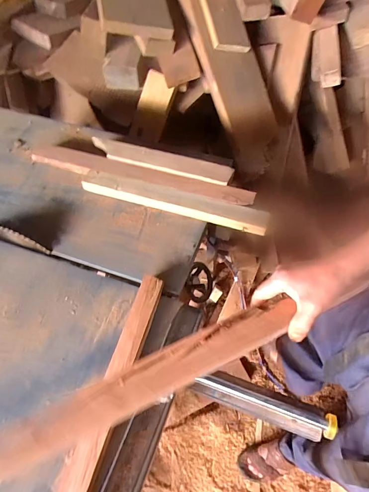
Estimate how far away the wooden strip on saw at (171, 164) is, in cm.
79.6
